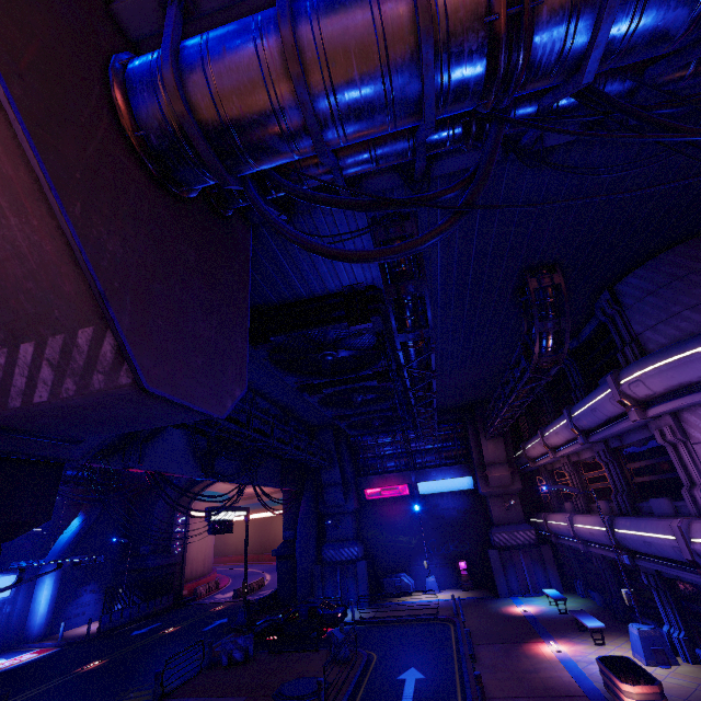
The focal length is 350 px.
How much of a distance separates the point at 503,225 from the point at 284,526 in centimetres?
2992

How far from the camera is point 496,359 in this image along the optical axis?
62.7 ft

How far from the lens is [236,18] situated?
5062 millimetres

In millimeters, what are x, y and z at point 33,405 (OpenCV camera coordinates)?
(-4089, 713, 4520)

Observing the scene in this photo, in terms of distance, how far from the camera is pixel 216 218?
6754mm

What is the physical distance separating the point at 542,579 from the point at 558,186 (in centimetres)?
2509

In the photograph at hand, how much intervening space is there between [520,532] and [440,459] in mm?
7611

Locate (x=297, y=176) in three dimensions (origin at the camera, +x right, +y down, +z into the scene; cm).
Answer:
(-97, -317, 639)

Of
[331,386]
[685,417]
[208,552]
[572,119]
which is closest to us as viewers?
[572,119]

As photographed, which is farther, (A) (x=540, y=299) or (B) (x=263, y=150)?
(A) (x=540, y=299)

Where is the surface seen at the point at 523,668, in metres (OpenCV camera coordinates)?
(6.48, 11.96, 13.17)

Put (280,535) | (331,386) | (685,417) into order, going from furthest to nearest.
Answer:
(280,535) > (331,386) > (685,417)

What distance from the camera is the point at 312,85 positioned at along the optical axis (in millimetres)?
4371

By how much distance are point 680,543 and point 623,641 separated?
8.06 m

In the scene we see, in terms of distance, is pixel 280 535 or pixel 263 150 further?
pixel 280 535

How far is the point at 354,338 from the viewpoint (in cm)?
1336

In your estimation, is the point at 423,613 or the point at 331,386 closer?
the point at 331,386

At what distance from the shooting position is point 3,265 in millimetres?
3865

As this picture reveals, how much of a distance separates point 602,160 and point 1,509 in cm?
1438

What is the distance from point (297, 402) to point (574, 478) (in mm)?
16534

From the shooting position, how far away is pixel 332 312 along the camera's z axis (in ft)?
37.6

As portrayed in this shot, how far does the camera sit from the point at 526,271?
38.7ft

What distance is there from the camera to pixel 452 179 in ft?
27.2
